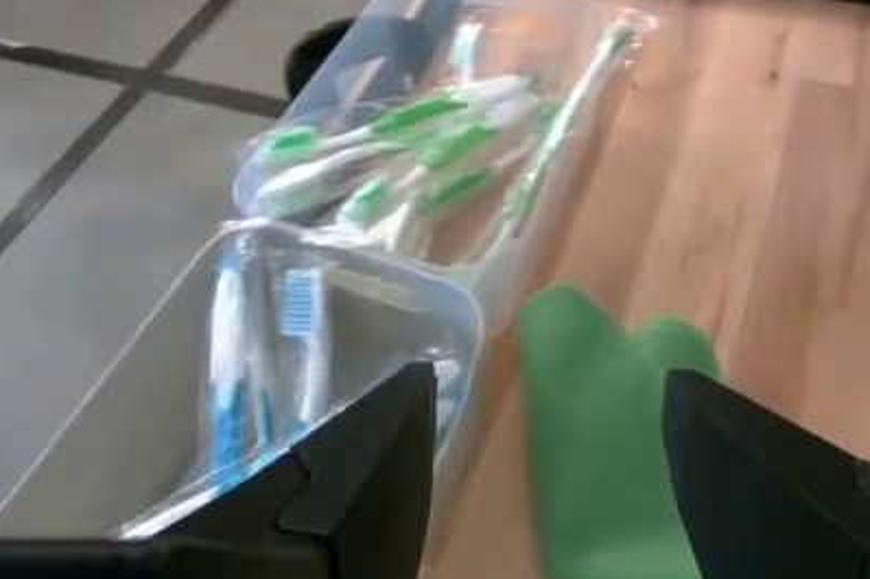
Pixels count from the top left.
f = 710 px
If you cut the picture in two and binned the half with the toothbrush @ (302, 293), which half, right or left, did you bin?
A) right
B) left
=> B
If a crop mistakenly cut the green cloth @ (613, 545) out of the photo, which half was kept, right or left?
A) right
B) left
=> B
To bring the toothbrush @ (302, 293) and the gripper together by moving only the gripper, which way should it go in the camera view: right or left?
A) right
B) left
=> B
